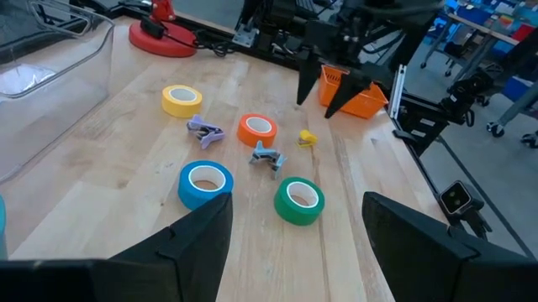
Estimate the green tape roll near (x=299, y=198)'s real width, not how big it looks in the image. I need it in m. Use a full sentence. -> Edge to edge, the green tape roll near (x=299, y=198) spans 0.060 m.
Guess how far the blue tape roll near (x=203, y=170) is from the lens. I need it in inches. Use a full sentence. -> From where the picture was taken, the blue tape roll near (x=203, y=170) is about 13.0 in away.
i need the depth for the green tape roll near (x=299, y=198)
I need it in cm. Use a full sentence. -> The green tape roll near (x=299, y=198) sits 35.1 cm from the camera.
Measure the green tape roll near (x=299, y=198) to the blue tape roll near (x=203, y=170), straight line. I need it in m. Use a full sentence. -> The direct distance between the green tape roll near (x=299, y=198) and the blue tape roll near (x=203, y=170) works out to 0.127 m.
